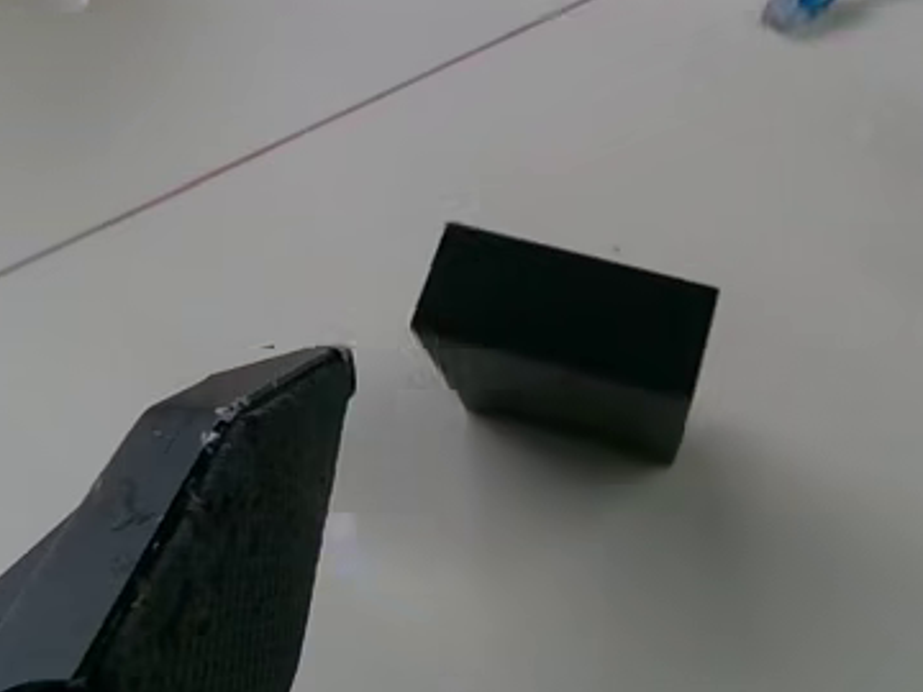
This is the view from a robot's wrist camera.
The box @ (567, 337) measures 0.040 m across.
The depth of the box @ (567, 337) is 0.139 m.
